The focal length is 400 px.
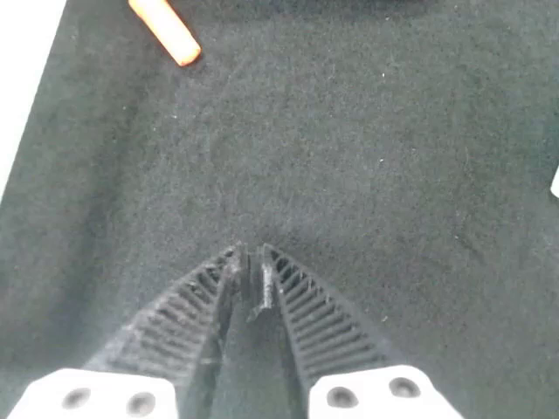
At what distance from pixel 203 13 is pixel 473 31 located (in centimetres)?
11.1

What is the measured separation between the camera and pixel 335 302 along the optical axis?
0.103 m

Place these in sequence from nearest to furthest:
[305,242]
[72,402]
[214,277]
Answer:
[72,402], [214,277], [305,242]

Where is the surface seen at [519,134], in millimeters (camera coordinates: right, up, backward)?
(102, 29, -166)

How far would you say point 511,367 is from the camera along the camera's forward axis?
158mm

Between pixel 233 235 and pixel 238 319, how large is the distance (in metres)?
0.033

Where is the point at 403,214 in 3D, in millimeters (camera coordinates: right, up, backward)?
(51, -4, -159)

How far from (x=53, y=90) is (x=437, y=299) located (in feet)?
0.534

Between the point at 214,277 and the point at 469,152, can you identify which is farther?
the point at 469,152

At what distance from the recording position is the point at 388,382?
7.7cm

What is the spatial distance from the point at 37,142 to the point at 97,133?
20 millimetres

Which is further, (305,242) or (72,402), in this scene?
(305,242)

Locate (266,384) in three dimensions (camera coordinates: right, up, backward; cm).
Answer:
(-0.3, -6.5, -14.4)

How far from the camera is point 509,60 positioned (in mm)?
167

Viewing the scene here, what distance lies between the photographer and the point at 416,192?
16.0 cm

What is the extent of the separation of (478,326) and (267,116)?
11.8 cm

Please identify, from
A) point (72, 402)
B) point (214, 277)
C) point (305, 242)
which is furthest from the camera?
point (305, 242)

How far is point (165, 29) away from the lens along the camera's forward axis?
0.146m

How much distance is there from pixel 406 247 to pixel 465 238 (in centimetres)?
2.5

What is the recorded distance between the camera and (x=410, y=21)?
16.2 cm

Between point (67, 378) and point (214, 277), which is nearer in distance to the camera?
point (67, 378)

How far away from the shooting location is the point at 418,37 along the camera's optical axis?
0.535ft

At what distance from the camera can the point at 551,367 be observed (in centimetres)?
16.0
